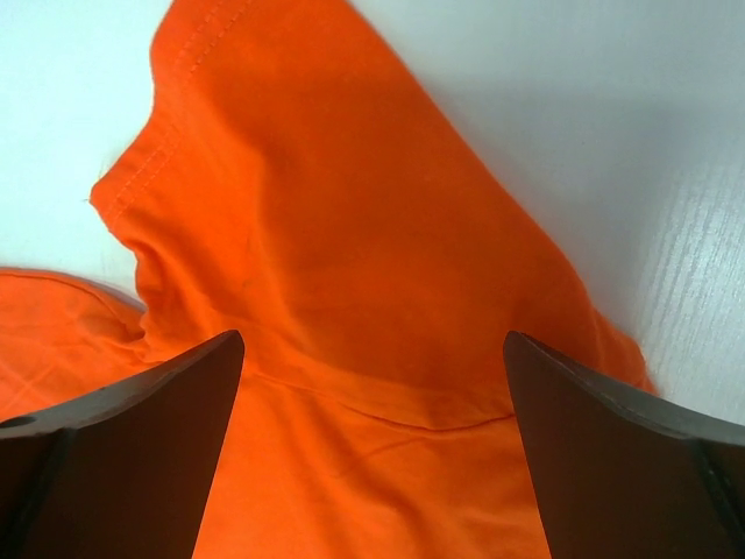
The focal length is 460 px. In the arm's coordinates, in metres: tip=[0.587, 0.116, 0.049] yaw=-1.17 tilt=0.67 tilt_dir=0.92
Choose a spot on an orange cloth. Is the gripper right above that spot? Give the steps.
Orange cloth: at (298, 204)
Spot straight below the gripper: (394, 314)
Offset right in the picture ≈ -0.038 m
Offset up in the picture ≈ 0.039 m
Picture right, in the arm's axes = (cos(yaw), sin(yaw)) = (cos(-1.17), sin(-1.17)) = (0.390, -0.921)
Picture up, in the arm's axes = (-sin(yaw), cos(yaw)) = (0.921, 0.390)
Move = offset right * picture right + offset up * picture up = -0.038 * (0.390, -0.921) + 0.039 * (0.921, 0.390) = (0.021, 0.050) m
Target = tip + move = (0.587, 0.116) + (0.021, 0.050) = (0.608, 0.166) m
Distance to move = sqrt(0.021^2 + 0.050^2) = 0.054 m
Lined up (within 0.02 m)? 0.054 >= 0.02, so no
